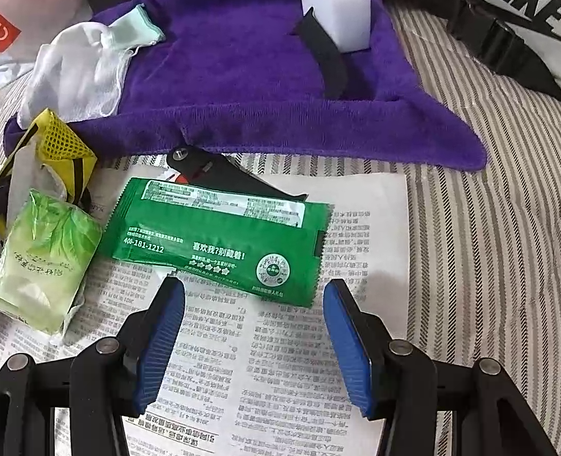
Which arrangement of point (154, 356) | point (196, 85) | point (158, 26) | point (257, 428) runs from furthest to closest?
point (158, 26), point (196, 85), point (257, 428), point (154, 356)

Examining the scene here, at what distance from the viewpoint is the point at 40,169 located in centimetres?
15.7

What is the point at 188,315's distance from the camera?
155mm

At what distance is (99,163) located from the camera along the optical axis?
0.210 m

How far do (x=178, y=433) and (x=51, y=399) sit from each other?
8.8cm

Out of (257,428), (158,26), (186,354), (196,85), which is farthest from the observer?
(158,26)

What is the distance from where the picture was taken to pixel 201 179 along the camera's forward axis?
0.608 feet

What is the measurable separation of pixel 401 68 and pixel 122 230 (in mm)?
197

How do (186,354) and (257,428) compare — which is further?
(186,354)

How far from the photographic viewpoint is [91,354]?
69 millimetres

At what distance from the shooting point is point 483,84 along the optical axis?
20.3 centimetres

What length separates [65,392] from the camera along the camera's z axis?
0.201ft

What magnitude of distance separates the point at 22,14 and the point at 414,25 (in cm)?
48.1

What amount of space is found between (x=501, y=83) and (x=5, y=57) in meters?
0.619

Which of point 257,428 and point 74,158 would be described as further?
point 74,158

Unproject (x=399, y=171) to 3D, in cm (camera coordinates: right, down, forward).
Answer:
(7.1, -3.3, 17.6)

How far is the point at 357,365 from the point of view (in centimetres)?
8.1

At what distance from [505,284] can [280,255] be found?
0.127 m

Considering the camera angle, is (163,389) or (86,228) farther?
(86,228)

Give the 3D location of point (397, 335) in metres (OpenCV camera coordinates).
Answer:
(0.055, 0.050, 0.134)

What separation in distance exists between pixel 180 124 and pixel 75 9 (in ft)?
1.188

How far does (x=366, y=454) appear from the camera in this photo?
0.371ft

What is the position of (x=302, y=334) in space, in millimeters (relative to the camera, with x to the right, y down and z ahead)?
(11, 50, 144)
